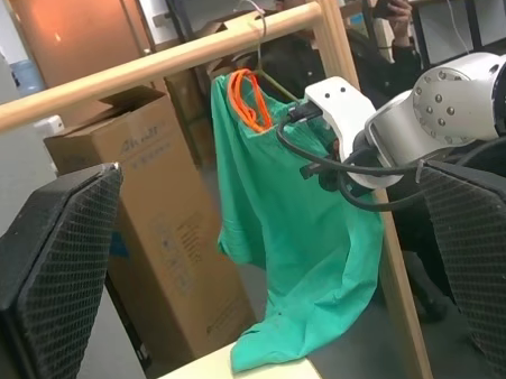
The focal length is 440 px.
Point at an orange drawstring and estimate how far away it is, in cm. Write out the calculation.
Location: (249, 116)
Endpoints: (235, 71), (259, 133)
Span in the image = √((259 − 235)² + (133 − 71)²) = 66 px
True span ≈ 8.1 cm
Distance from the camera = focal length × true span ÷ span in the image = 440 × 8.1 ÷ 66 = 54.0 cm
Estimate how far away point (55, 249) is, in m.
0.07
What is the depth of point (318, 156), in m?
0.38
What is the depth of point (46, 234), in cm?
7.0
